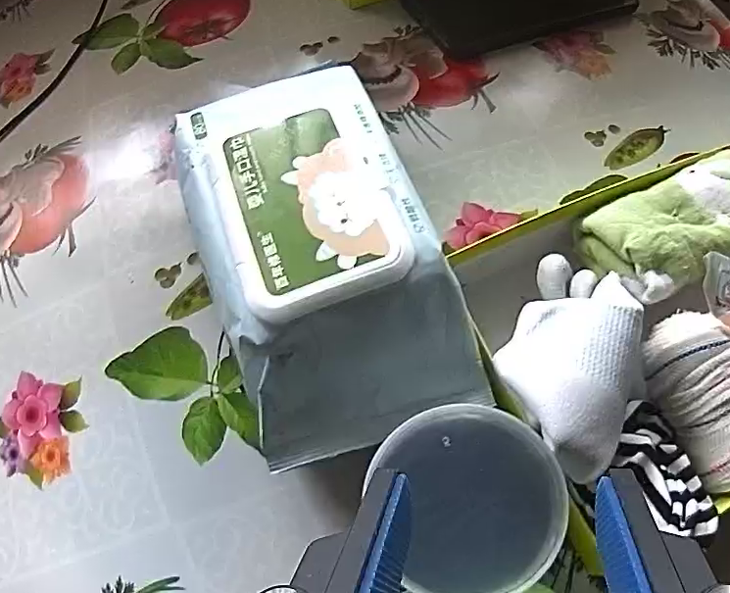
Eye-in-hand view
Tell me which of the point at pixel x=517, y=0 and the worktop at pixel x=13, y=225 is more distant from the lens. point at pixel x=517, y=0
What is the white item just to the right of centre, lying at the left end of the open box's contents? a bundled white knitted glove
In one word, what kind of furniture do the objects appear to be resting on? table
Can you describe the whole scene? A pack of wipes with a cartoon animal on its green label sits on a surface covered with a fruit and flower print. Beside it are a round translucent plastic container and a yellow-green-edged box holding bundled fabric items, and part of a dark object shows at the top. The blue-padded jaws of a gripper reach in from the bottom.
